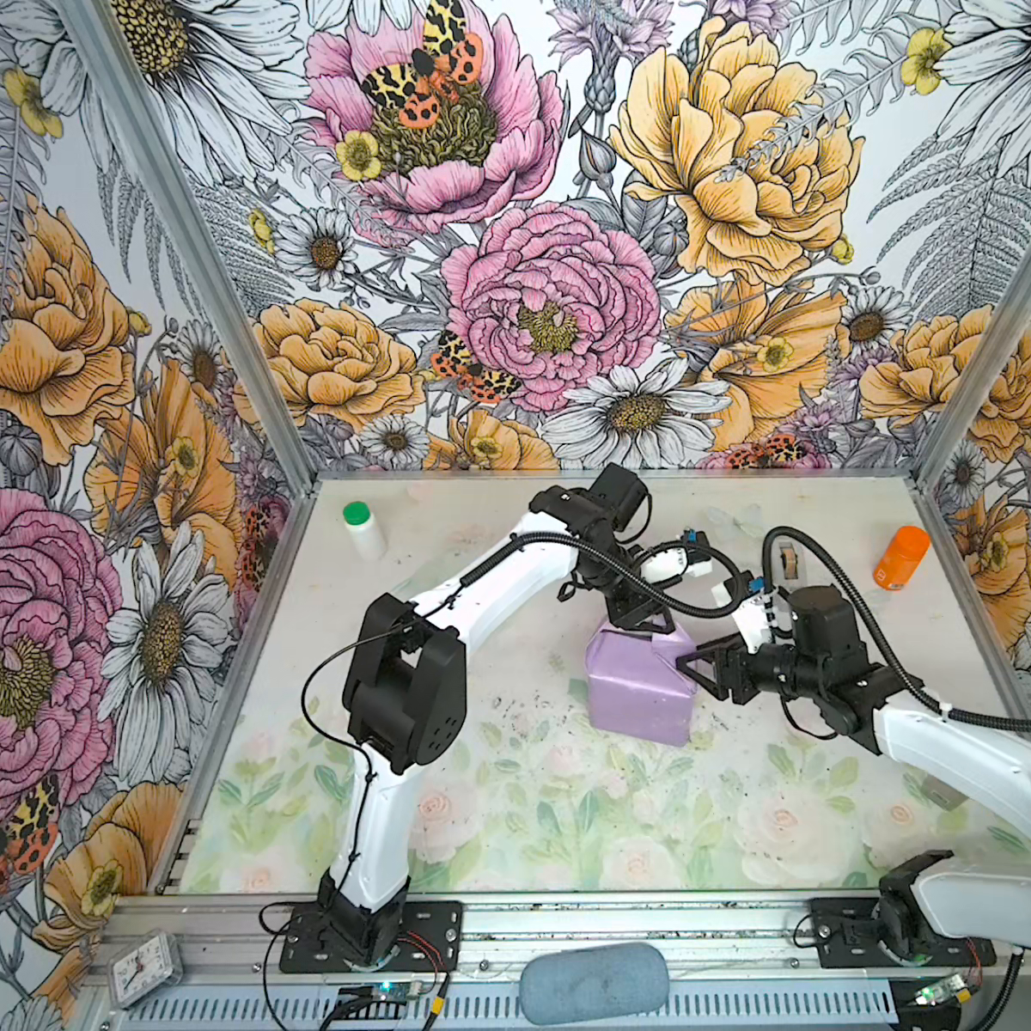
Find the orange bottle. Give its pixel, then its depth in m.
(904, 552), 1.020 m
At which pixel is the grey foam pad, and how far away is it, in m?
(617, 979), 0.697 m
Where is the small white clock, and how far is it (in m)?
(152, 966), 0.714 m
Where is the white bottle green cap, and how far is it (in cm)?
(362, 526), 105.7 cm
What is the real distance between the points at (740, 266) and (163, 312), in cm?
81.4
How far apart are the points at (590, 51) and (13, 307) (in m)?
0.69
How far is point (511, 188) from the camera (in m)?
0.90
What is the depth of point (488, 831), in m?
0.83
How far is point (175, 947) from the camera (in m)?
0.74
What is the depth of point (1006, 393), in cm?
105.6
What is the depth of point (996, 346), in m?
1.05
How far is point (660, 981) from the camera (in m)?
0.71
